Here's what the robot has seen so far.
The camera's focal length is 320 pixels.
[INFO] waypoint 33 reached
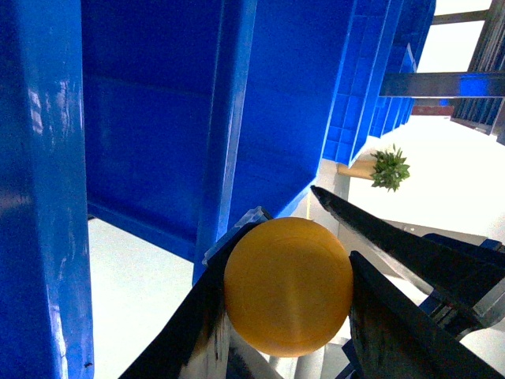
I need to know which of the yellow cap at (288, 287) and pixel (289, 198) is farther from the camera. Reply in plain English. Pixel (289, 198).
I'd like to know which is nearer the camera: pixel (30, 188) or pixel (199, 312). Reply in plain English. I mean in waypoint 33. That's pixel (199, 312).
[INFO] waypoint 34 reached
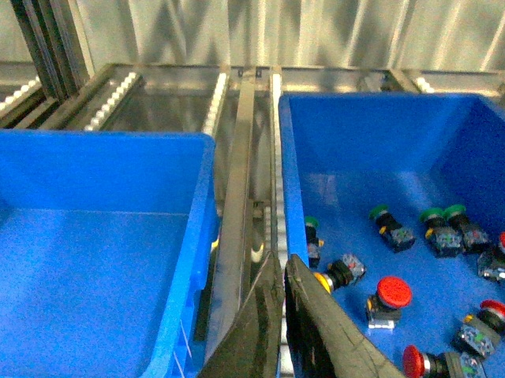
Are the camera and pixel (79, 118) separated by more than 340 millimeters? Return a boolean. true
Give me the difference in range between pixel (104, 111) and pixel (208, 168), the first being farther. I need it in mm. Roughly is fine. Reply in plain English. by 426 millimeters
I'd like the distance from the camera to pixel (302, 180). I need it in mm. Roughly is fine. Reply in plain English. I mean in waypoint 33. I'd say 475 millimeters.
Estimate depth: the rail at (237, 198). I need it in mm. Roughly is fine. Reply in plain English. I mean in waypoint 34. I'd estimate 540 millimeters.
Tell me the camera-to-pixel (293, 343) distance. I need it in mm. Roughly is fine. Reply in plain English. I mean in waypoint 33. It's roughly 79 millimeters from the lens.
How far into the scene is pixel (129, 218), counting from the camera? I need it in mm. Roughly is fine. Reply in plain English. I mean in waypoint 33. I'd estimate 224 millimeters.
